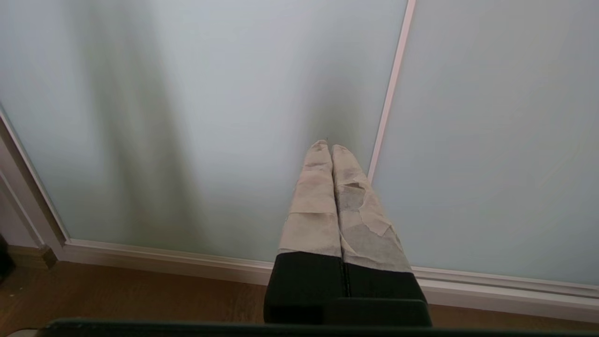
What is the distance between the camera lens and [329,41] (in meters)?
0.497

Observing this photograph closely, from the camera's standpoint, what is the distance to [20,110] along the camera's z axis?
2.069ft

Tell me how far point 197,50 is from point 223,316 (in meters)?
0.636

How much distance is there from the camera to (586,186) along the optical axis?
2.031 ft

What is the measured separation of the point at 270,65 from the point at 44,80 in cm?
45.1

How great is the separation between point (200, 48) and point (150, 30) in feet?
0.289

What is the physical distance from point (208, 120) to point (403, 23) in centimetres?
39.4

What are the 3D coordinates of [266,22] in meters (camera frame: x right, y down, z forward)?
(-0.049, -0.241, 0.490)

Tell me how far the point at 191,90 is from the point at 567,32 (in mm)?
638

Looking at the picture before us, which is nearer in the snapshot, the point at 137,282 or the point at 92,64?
the point at 92,64

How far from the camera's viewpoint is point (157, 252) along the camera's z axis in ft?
2.754

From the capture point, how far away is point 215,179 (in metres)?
0.682

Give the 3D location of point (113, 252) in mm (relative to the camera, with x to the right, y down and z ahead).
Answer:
(-517, 236, 849)

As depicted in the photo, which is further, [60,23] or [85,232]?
[85,232]

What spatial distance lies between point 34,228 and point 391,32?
99.3cm

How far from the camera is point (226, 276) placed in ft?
2.793

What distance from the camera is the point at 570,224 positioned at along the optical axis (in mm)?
680

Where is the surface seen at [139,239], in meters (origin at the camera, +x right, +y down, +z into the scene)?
(-0.431, 0.193, 0.825)

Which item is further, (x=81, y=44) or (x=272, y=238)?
(x=272, y=238)

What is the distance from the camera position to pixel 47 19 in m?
0.523

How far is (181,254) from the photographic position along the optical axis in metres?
0.836
